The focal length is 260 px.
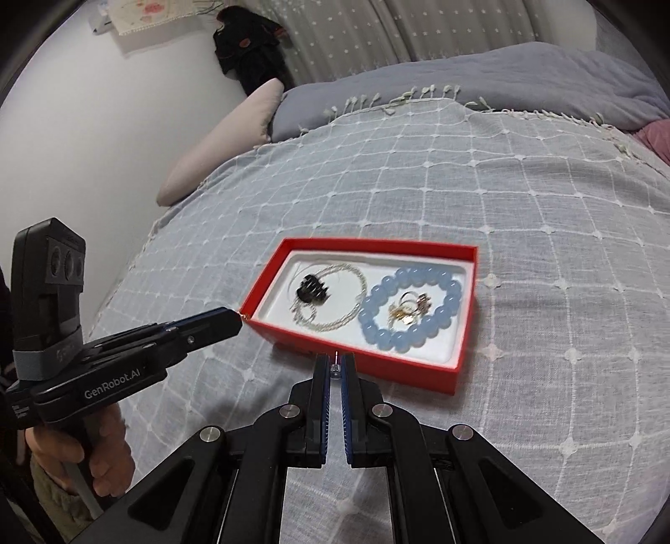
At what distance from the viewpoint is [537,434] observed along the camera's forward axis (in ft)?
0.377

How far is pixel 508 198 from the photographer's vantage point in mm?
240

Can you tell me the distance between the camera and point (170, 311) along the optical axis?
38.3cm

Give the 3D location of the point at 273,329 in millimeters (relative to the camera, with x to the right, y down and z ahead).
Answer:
(-47, 26, 189)

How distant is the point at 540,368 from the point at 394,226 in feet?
0.694

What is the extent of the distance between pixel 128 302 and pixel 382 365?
2.228 feet

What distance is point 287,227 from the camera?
36.9cm

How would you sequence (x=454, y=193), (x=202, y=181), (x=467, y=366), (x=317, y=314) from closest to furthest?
1. (x=467, y=366)
2. (x=317, y=314)
3. (x=454, y=193)
4. (x=202, y=181)

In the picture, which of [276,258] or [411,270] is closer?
[411,270]

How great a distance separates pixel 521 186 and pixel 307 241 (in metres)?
0.273

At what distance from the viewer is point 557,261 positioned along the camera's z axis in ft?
0.574

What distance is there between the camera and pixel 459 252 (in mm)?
169

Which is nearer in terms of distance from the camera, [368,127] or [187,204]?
[368,127]

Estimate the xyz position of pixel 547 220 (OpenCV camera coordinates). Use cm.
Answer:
(22.7, -8.0, 20.1)

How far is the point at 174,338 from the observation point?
4.63 inches

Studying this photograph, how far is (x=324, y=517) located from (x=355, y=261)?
0.691ft

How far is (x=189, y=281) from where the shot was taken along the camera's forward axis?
41.1 centimetres

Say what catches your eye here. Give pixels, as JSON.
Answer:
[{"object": "tiny silver stud", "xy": [335, 368]}]
